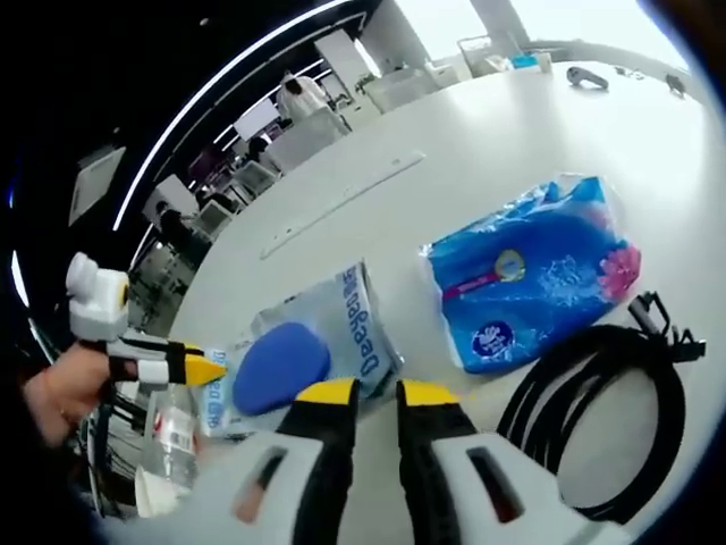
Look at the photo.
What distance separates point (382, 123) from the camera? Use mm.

In this image, the depth of point (382, 123) is roughly 616 mm.

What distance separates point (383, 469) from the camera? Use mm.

In this image, the depth of point (383, 469) is roughly 94 mm.

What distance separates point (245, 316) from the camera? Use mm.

In this image, the depth of point (245, 316) is roughly 268 mm.

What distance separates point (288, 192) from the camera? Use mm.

In this image, the depth of point (288, 192) is roughly 571 mm.

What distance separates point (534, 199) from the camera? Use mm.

In this image, the depth of point (534, 199) is roughly 145 mm.

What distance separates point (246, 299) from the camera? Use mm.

In this image, the depth of point (246, 299) is roughly 296 mm.

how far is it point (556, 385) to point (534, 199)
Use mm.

distance from point (556, 385) to point (534, 199) is roughly 134 mm

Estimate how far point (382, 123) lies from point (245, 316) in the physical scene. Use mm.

Point (245, 316) and point (382, 123) are 649 mm apart.

